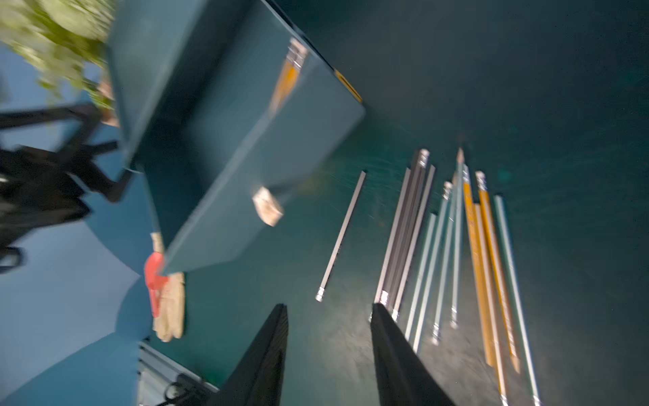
1. How far from the camera would you say pixel (168, 255) is? Round it. Answer in a sentence.
Pixel (168, 255) is at a depth of 16cm.
2. How far from the camera would you say pixel (162, 360) is? Round it. Answer in a sentence.
Pixel (162, 360) is at a depth of 56cm.
3. How far from the camera would you say pixel (442, 381) is? Round it. Answer in a sentence.
Pixel (442, 381) is at a depth of 25cm.
